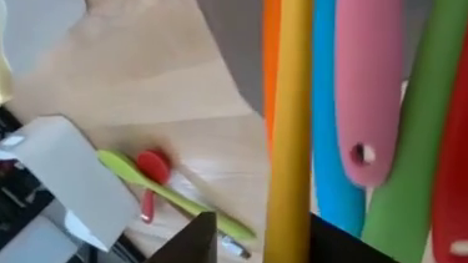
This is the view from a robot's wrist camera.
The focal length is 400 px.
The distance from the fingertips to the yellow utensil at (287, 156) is 26 millimeters.
